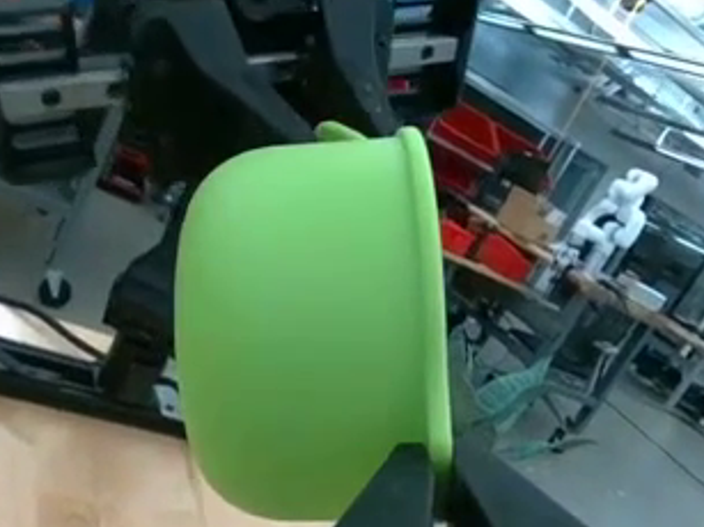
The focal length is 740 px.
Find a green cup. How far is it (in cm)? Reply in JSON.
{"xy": [313, 326], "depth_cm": 10.9}
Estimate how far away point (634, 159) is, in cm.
551.4
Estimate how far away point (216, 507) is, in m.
0.668
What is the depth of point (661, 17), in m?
5.083
